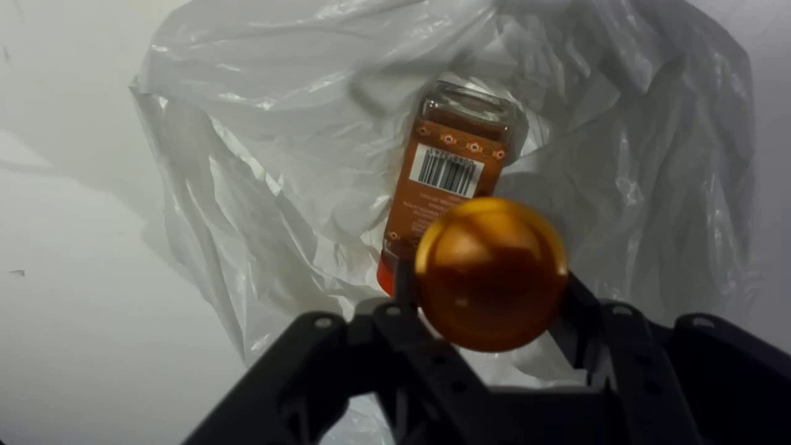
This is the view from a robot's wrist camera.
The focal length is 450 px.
[request] I'm curious how wide the orange lid at (x=490, y=260) is. A rough figure will do.
[reply] approximately 5 centimetres
[request] The bottle at (x=462, y=128) — depth? A rough figure will do.
[reply] approximately 19 centimetres
[request] How far away does the orange lid at (x=490, y=260) sit from the point where this was shot? A rough figure will do.
[reply] approximately 15 centimetres
